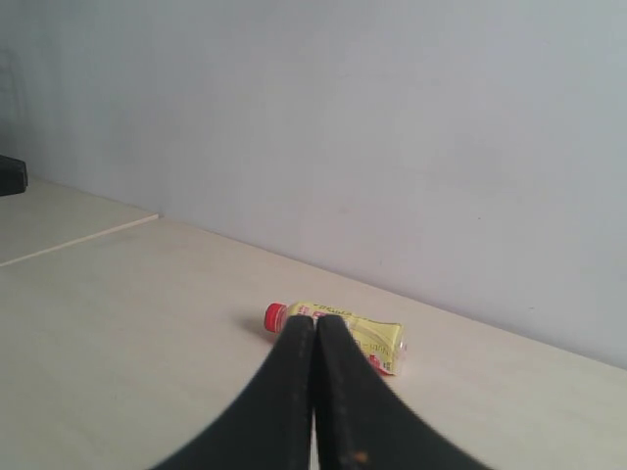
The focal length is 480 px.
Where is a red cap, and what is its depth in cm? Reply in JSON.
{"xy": [272, 310], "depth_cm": 70.3}
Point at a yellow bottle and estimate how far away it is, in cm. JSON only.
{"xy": [379, 340], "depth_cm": 61.9}
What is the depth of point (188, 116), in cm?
102.7
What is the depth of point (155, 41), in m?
1.01
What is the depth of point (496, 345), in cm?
72.9
